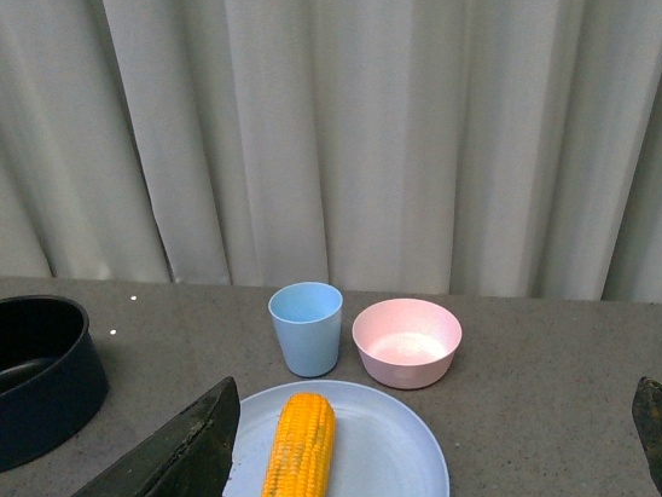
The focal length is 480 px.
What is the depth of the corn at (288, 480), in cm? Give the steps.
True size ≈ 4.9 cm
Edges: (266, 476), (327, 488)
Apparent size = sqrt((327 - 266)^2 + (488 - 476)^2) = 62 px
Distance from the camera = focal length * true size / apparent size = 480 * 4.9 / 62 = 37.9 cm
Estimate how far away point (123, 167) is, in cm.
61.4
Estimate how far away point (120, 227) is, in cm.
65.8
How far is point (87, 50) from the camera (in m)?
0.540
